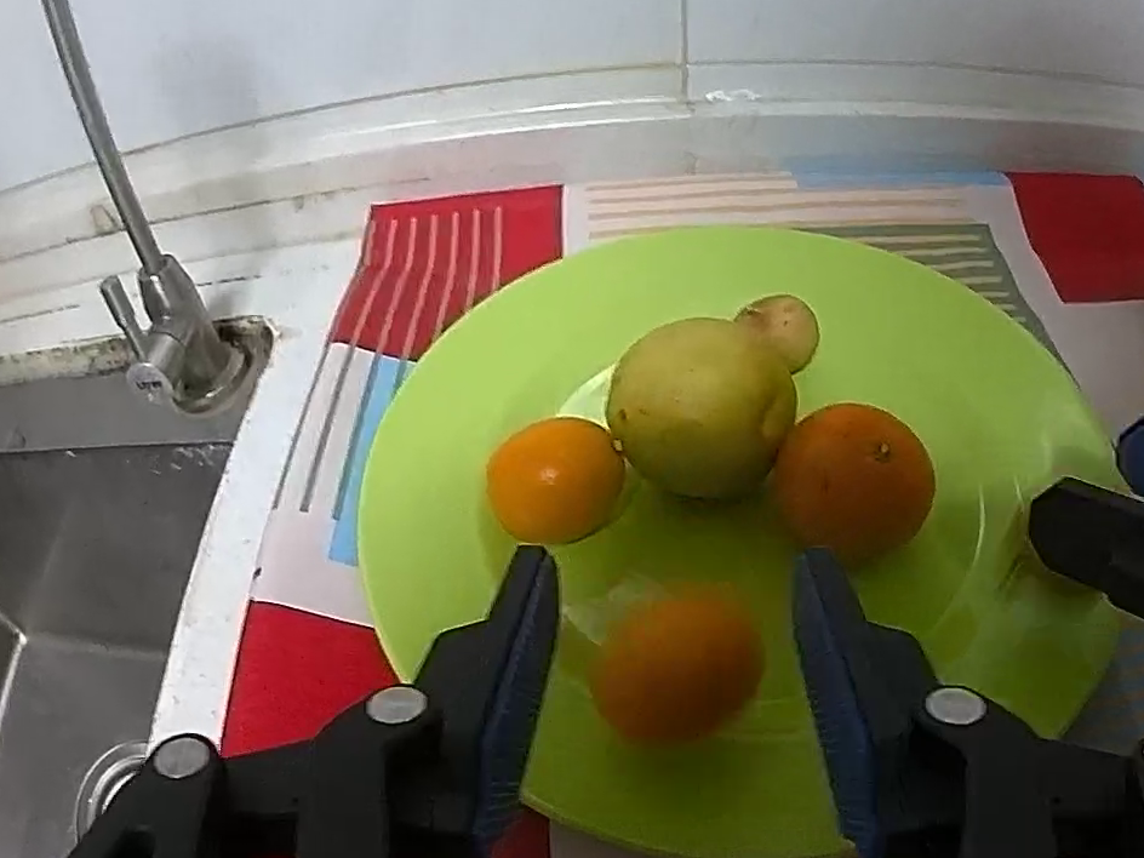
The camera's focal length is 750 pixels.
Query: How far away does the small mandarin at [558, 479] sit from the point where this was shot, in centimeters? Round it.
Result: 18 cm or so.
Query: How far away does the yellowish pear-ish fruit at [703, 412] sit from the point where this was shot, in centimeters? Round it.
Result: 19 cm or so.
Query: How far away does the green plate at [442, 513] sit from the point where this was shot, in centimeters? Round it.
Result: 20 cm or so.
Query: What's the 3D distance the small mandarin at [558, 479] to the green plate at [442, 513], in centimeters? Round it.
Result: Just about 4 cm.
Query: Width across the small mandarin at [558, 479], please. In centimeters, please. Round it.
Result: Maybe 4 cm.
